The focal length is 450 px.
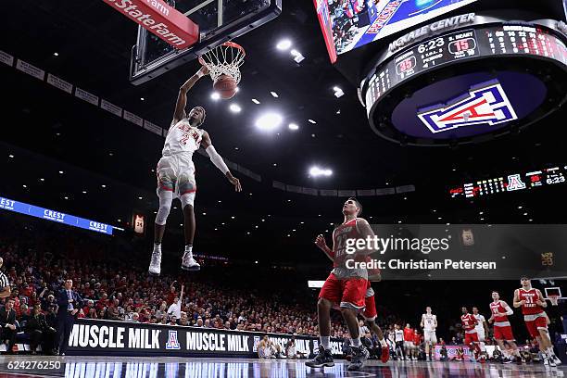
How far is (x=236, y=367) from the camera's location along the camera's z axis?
599cm

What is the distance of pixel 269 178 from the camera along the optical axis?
23688mm

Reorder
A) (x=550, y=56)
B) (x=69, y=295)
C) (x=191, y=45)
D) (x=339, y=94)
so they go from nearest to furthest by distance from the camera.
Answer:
(x=191, y=45), (x=550, y=56), (x=69, y=295), (x=339, y=94)

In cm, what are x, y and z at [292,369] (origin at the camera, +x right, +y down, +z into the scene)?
(11, 235, 594)

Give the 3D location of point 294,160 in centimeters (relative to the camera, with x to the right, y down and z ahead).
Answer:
(51, -135, 2178)

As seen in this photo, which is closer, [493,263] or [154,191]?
[154,191]

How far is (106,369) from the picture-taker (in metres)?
4.38

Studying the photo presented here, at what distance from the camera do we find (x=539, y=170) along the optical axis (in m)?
21.5

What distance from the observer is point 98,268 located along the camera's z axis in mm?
19812

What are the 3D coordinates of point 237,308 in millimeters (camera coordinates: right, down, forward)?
(-2143, 5563, 21250)

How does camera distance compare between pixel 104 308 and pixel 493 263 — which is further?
pixel 493 263

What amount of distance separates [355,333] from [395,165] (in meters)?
17.4

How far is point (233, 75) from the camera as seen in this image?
5.94 m

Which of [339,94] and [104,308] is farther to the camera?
[339,94]

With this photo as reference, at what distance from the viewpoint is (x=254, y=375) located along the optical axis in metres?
4.25

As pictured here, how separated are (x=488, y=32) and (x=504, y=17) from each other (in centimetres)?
34

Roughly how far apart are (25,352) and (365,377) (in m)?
8.84

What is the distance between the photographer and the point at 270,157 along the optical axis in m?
21.3

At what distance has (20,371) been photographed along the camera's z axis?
3557 mm

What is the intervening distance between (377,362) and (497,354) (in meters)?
6.39

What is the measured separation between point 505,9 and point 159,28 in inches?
220

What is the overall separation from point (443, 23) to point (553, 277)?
27.1 m

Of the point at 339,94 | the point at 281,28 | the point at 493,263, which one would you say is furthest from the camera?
the point at 493,263
